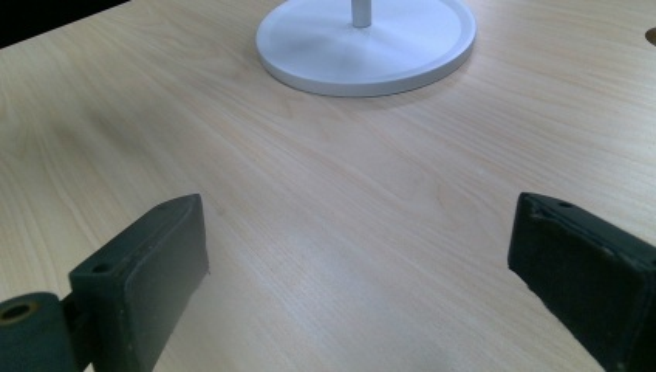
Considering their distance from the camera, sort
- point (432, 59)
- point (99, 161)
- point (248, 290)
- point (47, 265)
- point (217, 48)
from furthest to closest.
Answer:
point (217, 48) > point (432, 59) > point (99, 161) > point (47, 265) > point (248, 290)

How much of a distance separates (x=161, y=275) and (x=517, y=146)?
0.222 m

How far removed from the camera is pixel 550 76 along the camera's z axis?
263 millimetres

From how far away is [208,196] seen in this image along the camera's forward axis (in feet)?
0.706

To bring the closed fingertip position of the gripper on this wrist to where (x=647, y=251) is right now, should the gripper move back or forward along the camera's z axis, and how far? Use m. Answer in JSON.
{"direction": "back", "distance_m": 0.050}

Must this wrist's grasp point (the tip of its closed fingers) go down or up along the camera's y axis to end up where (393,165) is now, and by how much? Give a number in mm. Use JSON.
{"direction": "up", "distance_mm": 20}

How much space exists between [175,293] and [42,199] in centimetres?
22.2

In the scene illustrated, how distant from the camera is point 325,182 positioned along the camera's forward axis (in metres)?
0.213

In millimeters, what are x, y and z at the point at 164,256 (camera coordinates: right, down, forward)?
(-34, 15, 70)

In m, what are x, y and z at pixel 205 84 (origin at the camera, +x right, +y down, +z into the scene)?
(-0.110, -0.091, 0.302)

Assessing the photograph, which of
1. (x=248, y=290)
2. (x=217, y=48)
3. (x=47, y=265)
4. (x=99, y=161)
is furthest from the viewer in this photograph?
(x=217, y=48)

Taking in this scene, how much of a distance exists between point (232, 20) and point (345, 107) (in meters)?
0.216

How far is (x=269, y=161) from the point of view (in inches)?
9.03

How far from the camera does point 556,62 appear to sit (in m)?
0.274

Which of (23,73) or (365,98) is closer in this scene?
(365,98)

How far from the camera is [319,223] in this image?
0.635ft

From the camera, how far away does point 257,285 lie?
0.566 feet

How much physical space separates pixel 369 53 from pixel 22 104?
32.2cm

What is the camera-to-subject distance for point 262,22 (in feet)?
1.129

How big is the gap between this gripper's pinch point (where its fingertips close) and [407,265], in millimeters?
76

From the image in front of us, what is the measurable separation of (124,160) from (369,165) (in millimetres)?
177

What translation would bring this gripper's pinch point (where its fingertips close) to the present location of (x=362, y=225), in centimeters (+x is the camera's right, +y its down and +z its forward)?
(1.1, 1.6, 7.8)

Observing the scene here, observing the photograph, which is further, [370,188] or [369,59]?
[369,59]

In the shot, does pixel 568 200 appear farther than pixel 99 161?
No

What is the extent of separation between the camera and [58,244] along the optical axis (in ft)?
0.659

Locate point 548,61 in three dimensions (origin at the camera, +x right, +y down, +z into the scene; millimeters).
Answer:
(183, -103, 276)

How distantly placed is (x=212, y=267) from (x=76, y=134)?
0.189 m
